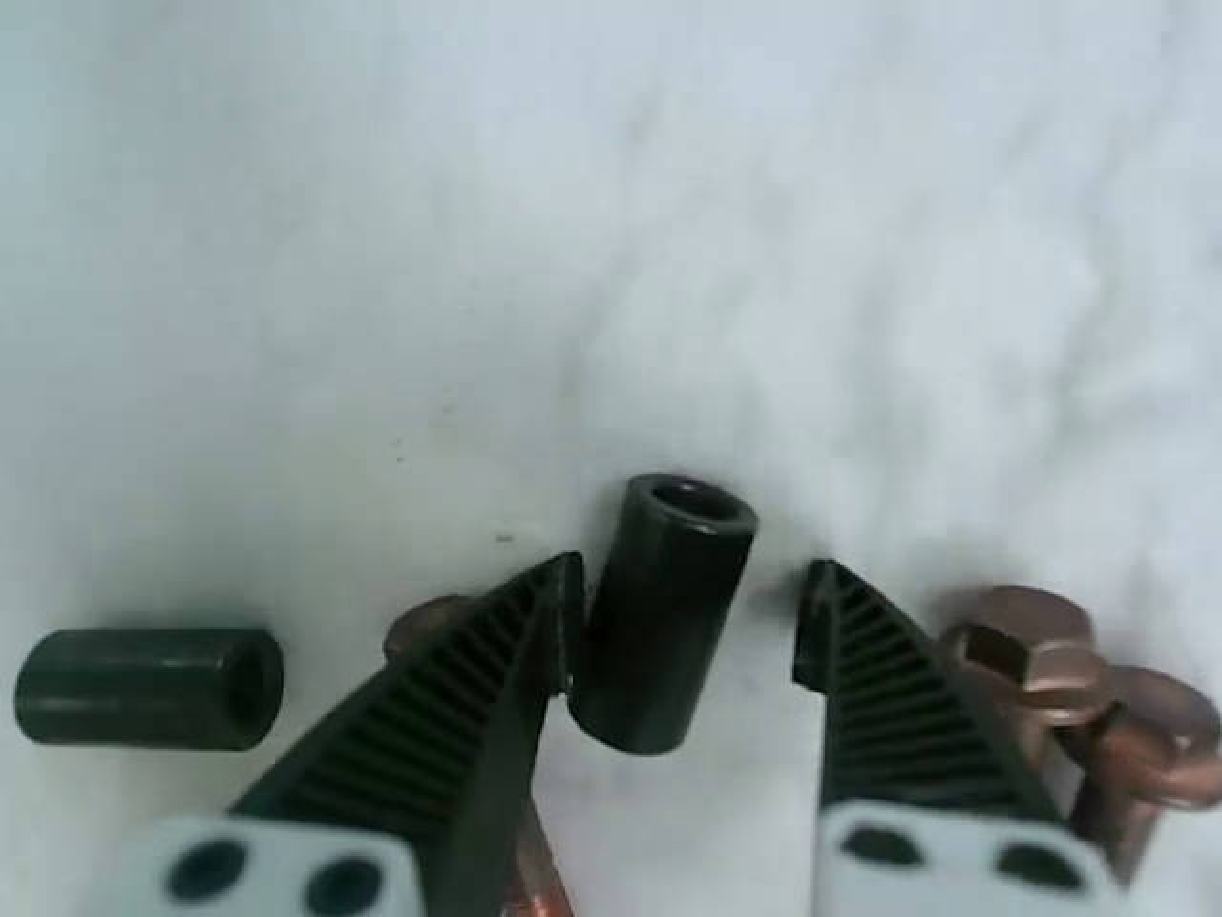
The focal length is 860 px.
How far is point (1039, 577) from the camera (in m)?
0.130
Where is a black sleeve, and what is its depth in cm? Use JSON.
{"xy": [663, 612], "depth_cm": 12.5}
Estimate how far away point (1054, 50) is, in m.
0.111
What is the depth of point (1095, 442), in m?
0.124
